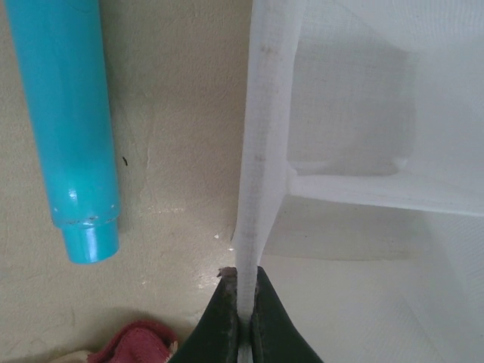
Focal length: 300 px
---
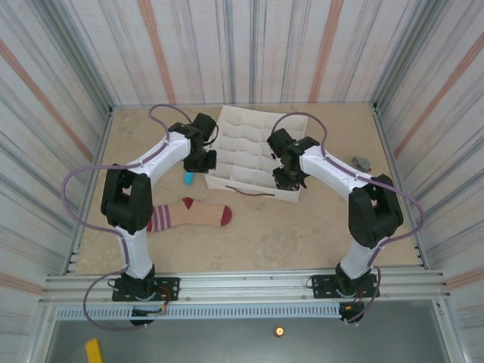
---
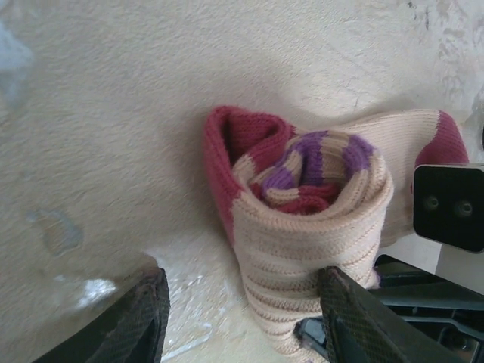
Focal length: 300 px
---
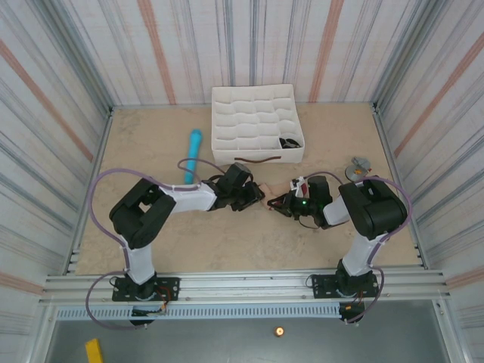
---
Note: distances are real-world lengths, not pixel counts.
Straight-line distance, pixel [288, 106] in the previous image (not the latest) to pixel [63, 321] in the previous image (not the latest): 10.4 cm.
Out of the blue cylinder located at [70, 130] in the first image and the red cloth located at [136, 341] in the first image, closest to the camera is the blue cylinder.
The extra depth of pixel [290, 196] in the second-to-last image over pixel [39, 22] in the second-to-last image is 2.8 cm.
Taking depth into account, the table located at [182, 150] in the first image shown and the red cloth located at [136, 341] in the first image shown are 11.5 cm apart.
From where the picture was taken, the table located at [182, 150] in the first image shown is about 16.0 cm away.
